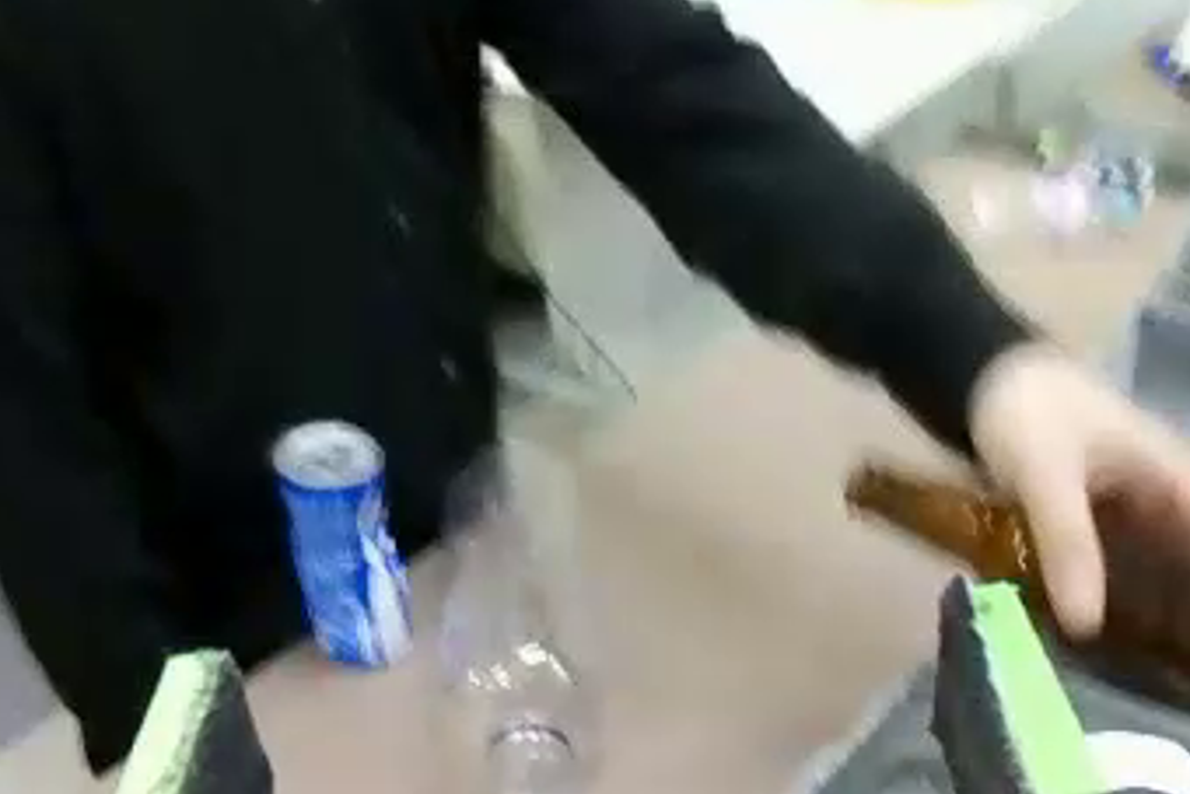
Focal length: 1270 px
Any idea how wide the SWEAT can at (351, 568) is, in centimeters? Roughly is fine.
approx. 5 cm
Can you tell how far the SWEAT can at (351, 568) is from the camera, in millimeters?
approx. 645 mm
